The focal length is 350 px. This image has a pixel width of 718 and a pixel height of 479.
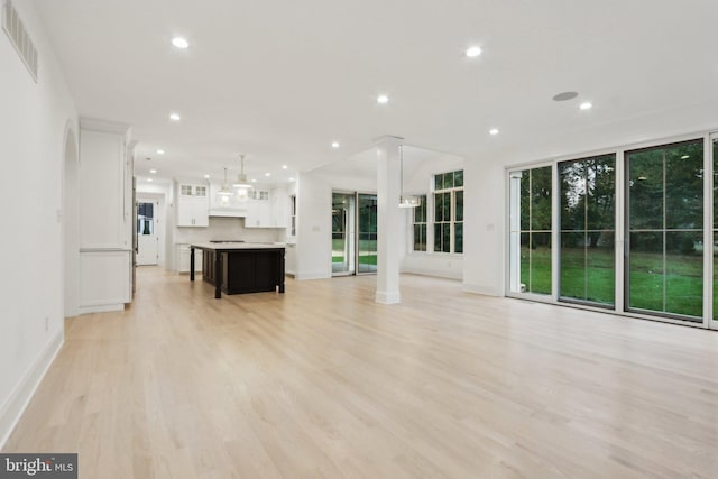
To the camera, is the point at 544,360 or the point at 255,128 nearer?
the point at 544,360

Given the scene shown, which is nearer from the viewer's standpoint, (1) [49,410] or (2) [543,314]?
(1) [49,410]

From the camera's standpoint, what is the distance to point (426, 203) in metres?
10.1

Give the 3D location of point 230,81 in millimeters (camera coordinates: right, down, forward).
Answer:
(-1385, -1706, 3756)

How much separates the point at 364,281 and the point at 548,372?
6.21 m

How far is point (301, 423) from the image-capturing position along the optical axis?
208 centimetres

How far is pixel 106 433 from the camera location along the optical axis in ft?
6.43

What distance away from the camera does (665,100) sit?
427cm

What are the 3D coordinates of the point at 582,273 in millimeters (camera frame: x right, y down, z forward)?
(3700, 556, 5758)

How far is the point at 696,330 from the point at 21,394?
678 centimetres

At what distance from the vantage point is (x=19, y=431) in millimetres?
1988

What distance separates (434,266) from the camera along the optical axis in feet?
32.2

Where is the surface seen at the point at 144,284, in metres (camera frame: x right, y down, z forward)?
(-4.84, 1.01, 7.85)

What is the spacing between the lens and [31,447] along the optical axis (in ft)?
6.02

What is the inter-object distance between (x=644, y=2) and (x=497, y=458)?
124 inches

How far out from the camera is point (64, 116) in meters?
3.66

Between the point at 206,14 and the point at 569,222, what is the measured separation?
233 inches

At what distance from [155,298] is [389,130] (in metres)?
4.94

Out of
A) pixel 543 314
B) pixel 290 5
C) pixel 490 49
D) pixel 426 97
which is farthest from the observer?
pixel 543 314

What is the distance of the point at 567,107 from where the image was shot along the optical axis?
446 cm

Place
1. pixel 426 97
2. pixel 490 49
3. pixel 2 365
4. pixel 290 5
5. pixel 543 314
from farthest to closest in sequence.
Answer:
pixel 543 314, pixel 426 97, pixel 490 49, pixel 290 5, pixel 2 365

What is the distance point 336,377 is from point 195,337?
194cm

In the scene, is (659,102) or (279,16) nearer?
(279,16)
